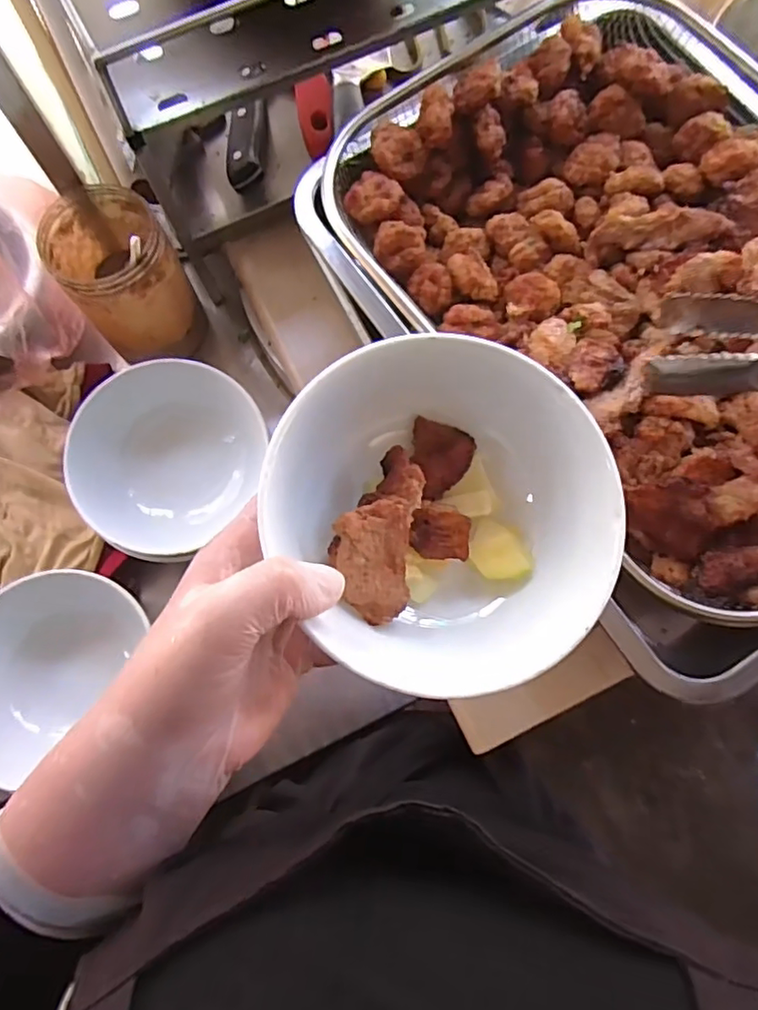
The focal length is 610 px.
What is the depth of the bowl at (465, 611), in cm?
26.5
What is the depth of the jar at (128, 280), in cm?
50.5
